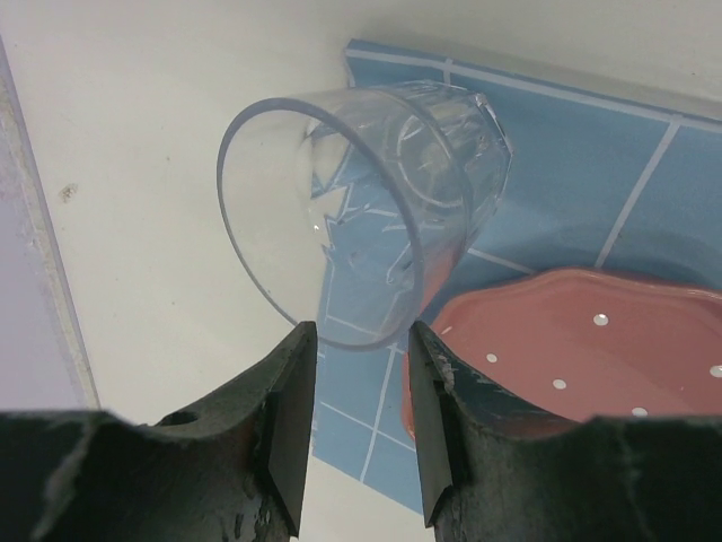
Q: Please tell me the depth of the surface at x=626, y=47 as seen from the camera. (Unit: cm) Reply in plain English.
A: Looks like 15.1 centimetres.
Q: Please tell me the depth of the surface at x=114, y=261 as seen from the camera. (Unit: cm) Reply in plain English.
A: Looks like 37.7 centimetres.
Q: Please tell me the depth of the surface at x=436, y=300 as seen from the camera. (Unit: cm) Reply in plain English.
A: Looks like 23.8 centimetres.
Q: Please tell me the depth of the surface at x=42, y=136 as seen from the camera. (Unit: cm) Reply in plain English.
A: Looks like 33.9 centimetres.
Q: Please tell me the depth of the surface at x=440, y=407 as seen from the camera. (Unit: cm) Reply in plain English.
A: Looks like 8.1 centimetres.
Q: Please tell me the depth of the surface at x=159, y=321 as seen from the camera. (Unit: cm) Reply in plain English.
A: Looks like 38.8 centimetres.
